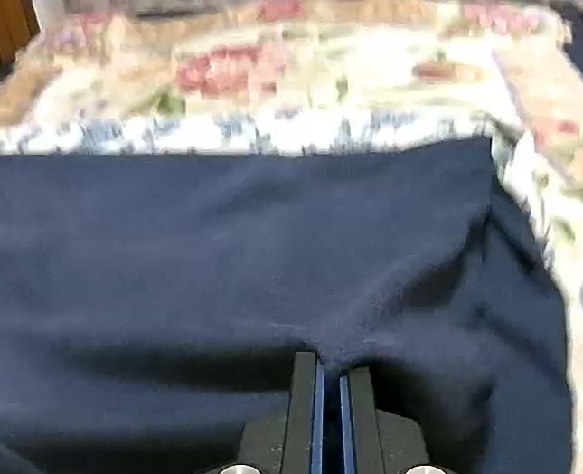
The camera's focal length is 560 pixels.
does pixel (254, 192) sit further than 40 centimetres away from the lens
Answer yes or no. no
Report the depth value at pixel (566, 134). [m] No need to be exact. ~0.80 metres
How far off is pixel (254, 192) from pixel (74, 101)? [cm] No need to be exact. ~103 centimetres
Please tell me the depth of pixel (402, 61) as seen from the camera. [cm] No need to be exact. ~107 centimetres
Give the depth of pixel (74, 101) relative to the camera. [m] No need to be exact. ~1.12 metres
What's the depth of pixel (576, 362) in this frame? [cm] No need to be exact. ~48 centimetres
